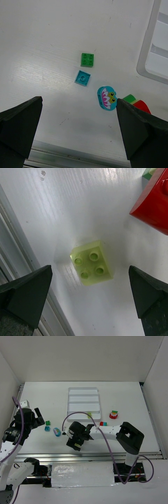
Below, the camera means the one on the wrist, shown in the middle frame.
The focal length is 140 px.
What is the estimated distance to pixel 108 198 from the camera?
126mm

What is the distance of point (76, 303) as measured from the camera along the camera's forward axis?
0.18 metres

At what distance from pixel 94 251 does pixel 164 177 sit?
3.03 inches

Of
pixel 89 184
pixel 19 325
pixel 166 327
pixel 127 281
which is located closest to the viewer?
pixel 166 327

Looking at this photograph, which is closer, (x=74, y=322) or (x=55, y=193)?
(x=55, y=193)

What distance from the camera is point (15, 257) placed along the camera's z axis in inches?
6.95

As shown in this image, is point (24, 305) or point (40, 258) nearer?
point (24, 305)

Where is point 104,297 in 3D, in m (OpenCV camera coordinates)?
(0.026, 0.057, 0.171)

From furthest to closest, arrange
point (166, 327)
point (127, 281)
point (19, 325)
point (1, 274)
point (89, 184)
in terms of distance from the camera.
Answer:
1. point (1, 274)
2. point (127, 281)
3. point (89, 184)
4. point (19, 325)
5. point (166, 327)

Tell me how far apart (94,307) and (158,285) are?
112 millimetres

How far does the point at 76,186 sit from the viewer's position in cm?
12.7

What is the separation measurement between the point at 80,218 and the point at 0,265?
126 mm

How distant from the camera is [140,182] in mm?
116

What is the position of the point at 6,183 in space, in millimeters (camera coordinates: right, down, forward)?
(-74, -65, 135)

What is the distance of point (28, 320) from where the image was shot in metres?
0.10

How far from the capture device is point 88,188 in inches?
4.93

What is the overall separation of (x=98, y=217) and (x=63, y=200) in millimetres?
37

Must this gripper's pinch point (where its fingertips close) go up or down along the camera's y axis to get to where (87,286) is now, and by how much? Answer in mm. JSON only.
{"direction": "down", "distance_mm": 25}

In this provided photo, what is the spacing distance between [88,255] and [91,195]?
0.06m

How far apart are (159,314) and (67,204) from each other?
0.12 m

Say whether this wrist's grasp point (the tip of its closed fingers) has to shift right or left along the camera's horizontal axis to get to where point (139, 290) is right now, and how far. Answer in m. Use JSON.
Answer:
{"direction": "right", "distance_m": 0.039}

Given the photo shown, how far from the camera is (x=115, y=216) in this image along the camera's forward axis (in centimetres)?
13.1

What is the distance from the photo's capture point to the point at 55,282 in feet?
0.57

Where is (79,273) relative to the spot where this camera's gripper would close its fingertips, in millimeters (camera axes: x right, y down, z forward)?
(-11, 3, -12)

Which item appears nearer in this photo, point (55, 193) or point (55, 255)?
point (55, 193)

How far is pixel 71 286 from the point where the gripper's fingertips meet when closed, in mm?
39

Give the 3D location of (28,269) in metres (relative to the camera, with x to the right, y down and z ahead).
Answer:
(-0.070, 0.022, 0.180)
